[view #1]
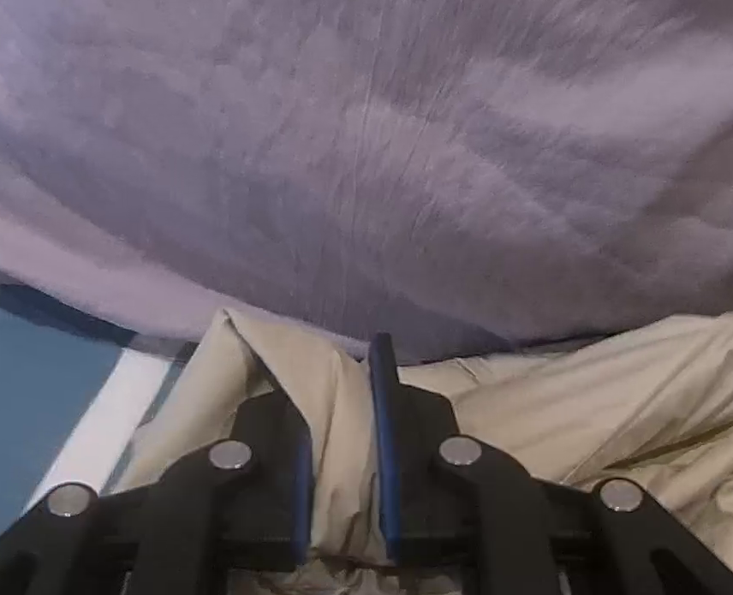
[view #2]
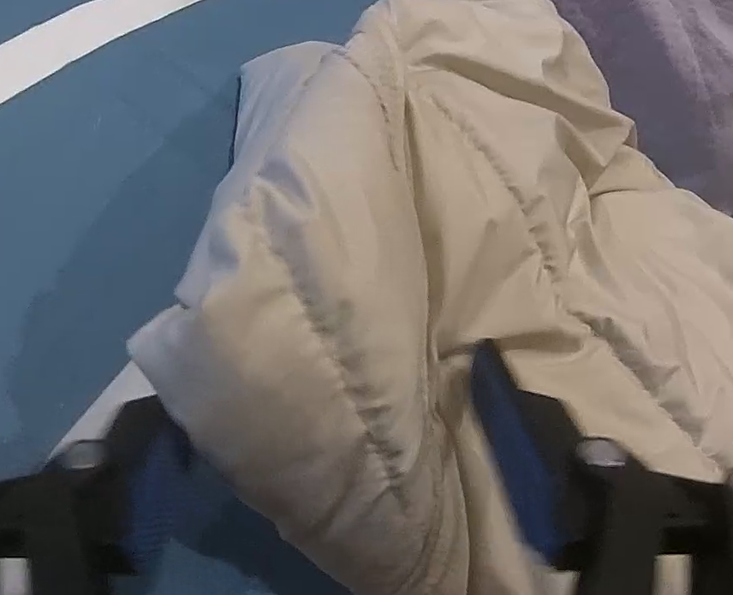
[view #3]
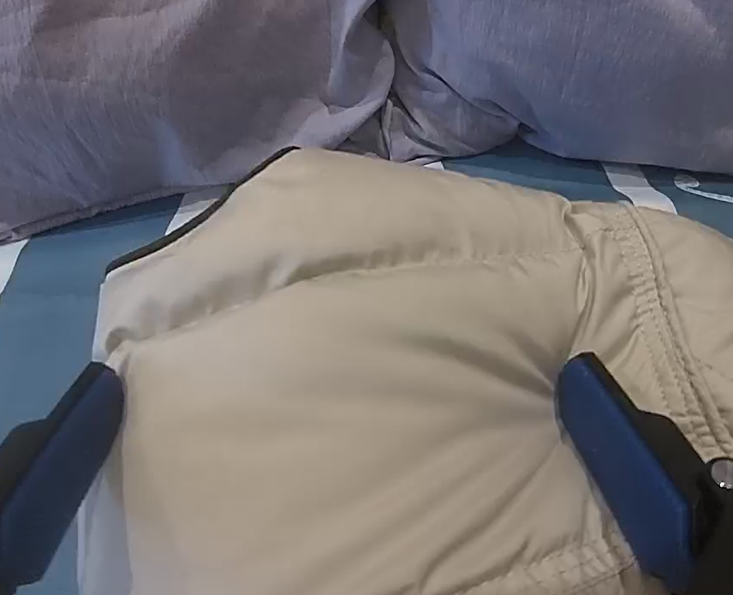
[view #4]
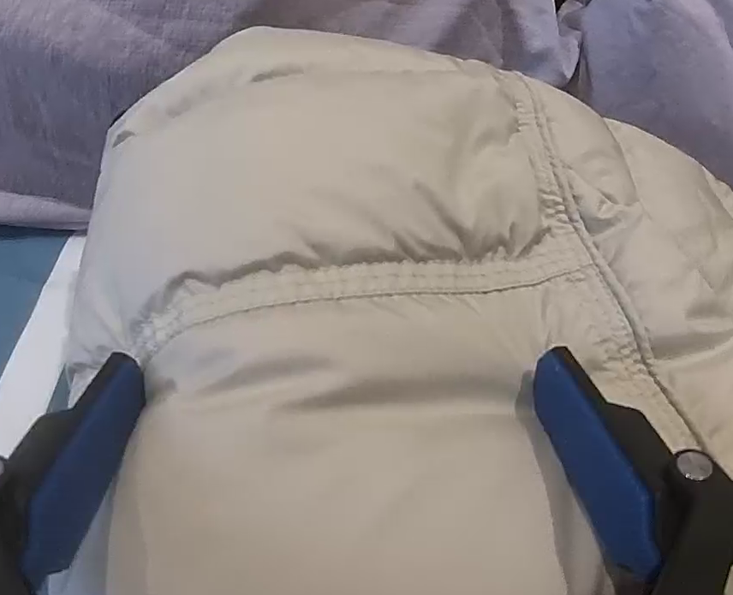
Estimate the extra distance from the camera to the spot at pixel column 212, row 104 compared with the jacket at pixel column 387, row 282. 2.1 centimeters.
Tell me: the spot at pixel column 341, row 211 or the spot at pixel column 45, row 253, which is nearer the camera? The spot at pixel column 341, row 211.
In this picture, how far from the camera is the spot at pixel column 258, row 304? 11.2 centimeters.
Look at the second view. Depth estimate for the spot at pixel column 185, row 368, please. 8.5 centimeters.
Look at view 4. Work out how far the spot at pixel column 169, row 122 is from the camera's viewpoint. 14.4 centimeters.
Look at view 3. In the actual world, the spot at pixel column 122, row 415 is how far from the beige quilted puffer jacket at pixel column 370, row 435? 5.5 centimeters.
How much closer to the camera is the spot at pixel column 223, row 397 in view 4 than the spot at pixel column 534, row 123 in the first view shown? 7.9 centimeters.
